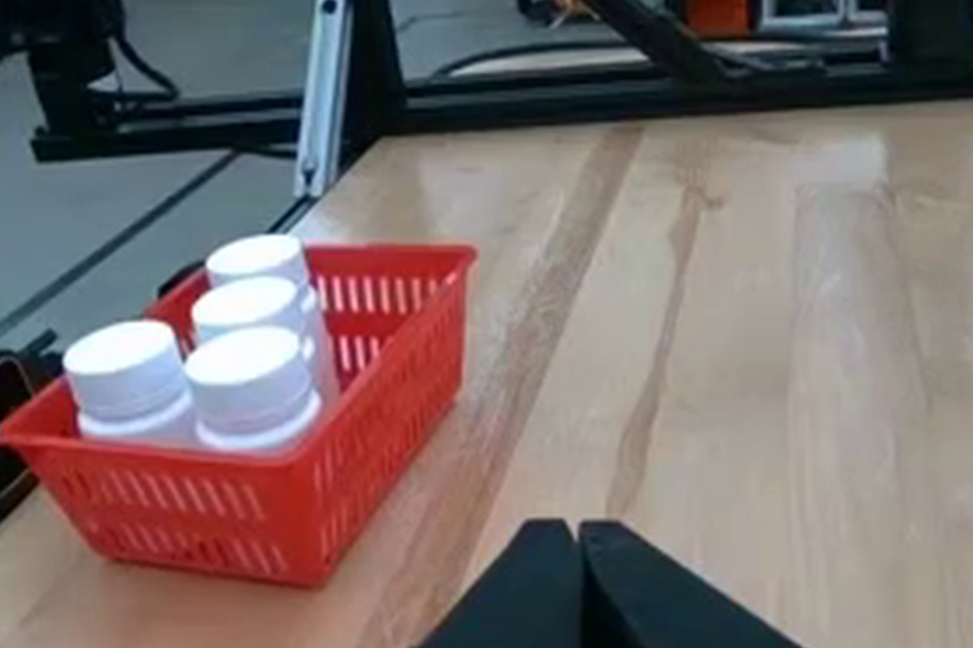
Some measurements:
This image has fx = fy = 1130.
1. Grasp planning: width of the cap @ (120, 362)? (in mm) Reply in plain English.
The cap @ (120, 362) is roughly 33 millimeters across.
